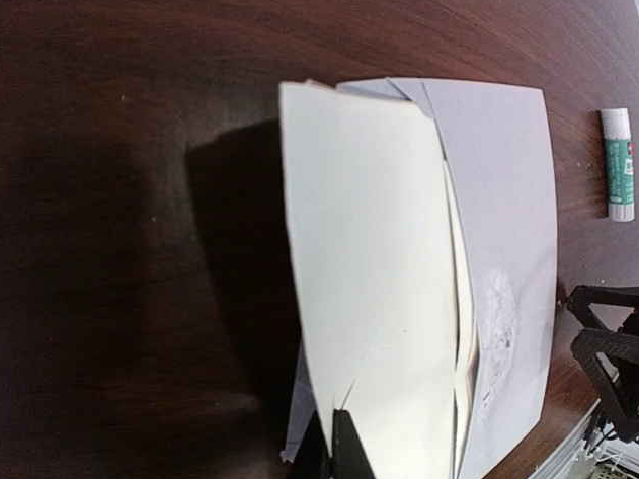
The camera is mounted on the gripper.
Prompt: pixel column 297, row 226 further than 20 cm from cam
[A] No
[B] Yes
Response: [A] No

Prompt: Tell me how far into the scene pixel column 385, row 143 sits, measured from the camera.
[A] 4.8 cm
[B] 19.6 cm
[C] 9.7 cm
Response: [C] 9.7 cm

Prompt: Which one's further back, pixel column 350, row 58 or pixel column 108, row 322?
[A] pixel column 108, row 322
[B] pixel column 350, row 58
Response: [B] pixel column 350, row 58

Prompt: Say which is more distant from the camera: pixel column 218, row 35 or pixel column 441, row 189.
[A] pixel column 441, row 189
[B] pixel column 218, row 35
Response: [A] pixel column 441, row 189

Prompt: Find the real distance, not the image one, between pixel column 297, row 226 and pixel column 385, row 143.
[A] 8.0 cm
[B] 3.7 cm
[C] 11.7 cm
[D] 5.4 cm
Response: [B] 3.7 cm

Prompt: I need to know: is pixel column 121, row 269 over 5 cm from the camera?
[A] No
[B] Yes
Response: [B] Yes

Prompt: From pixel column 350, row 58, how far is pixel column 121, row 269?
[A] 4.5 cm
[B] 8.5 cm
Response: [B] 8.5 cm

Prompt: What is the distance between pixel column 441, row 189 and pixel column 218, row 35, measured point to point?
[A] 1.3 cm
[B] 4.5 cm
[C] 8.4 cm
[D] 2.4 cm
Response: [C] 8.4 cm

